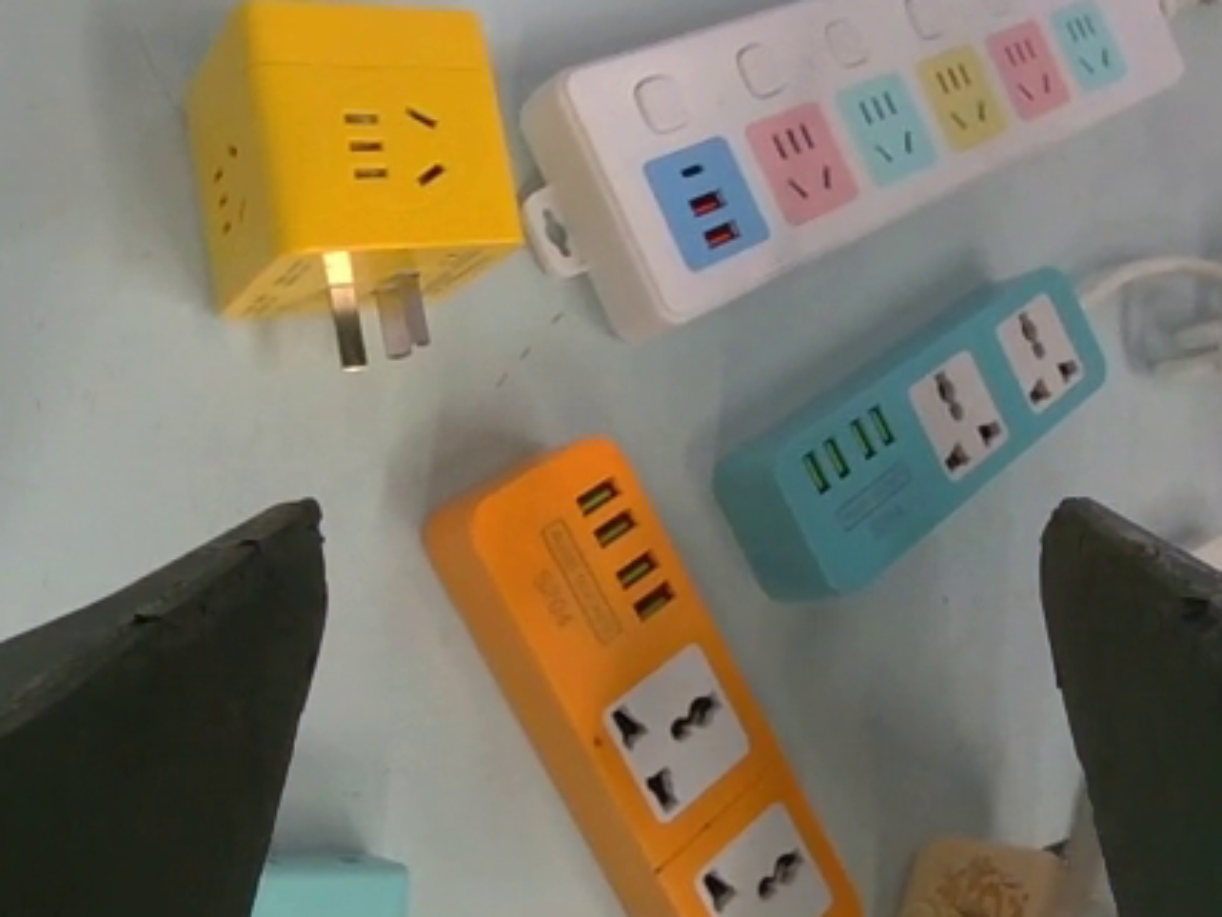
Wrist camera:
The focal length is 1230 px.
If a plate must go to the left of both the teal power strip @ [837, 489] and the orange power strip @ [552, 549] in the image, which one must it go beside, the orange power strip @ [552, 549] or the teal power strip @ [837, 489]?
The orange power strip
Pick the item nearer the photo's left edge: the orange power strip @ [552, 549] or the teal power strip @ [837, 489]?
The orange power strip
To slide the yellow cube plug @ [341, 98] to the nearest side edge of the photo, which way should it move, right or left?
Left
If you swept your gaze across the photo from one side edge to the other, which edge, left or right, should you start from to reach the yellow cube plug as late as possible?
Right
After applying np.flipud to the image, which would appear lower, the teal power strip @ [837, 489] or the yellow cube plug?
The yellow cube plug
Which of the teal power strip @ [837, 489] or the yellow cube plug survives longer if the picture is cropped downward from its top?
The teal power strip
